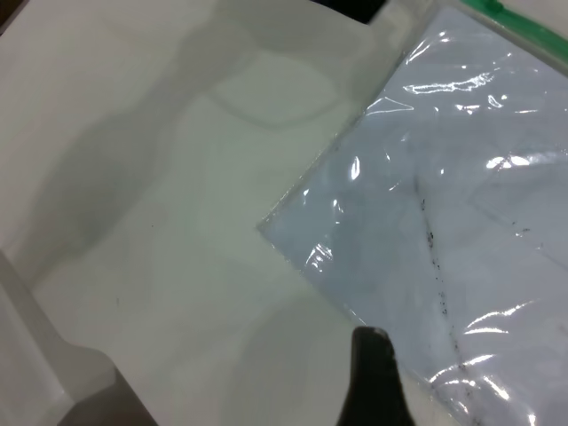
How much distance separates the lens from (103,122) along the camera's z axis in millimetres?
515

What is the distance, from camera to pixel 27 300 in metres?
0.488

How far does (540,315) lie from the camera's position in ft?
1.041

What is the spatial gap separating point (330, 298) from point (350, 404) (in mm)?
283

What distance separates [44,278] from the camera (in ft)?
1.600

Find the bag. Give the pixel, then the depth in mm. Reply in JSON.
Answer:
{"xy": [443, 203], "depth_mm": 360}

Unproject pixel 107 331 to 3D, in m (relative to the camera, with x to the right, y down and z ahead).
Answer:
(-0.140, 0.093, 0.443)

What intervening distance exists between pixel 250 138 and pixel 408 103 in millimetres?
128

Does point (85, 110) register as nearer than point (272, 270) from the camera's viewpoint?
No

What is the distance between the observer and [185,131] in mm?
472

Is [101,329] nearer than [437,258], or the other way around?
[437,258]

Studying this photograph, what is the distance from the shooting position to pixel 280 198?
413mm

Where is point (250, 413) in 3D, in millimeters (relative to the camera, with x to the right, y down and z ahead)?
(-20, 135, 373)

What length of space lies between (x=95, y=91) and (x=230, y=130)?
0.167m

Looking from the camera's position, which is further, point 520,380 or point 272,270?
point 272,270

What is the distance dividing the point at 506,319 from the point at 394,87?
0.595 feet

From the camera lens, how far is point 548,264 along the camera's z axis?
32.4cm

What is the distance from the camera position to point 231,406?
38.1 centimetres
